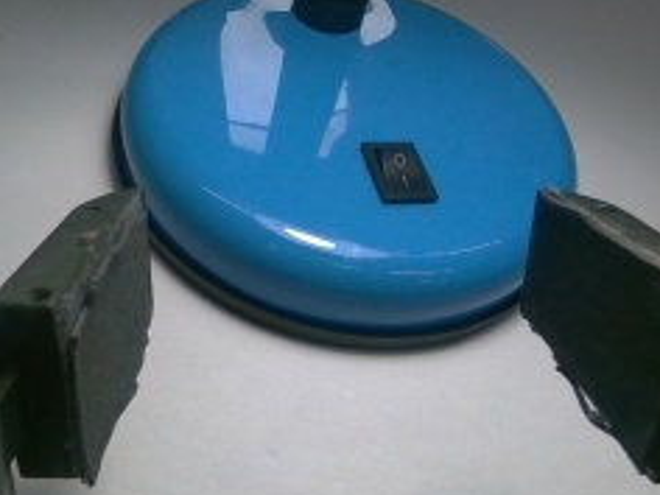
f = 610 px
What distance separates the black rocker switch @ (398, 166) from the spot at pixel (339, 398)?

~0.061 m

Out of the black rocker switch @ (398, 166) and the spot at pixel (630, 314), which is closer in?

The spot at pixel (630, 314)

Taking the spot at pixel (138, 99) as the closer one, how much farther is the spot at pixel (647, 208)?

~0.054 m

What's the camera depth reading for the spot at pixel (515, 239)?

~0.161 m

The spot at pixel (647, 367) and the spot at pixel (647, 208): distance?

~0.160 m

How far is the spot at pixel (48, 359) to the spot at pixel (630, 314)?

~0.070 m

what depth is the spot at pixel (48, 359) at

~0.066 m

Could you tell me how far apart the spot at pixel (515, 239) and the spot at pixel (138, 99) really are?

~0.108 m

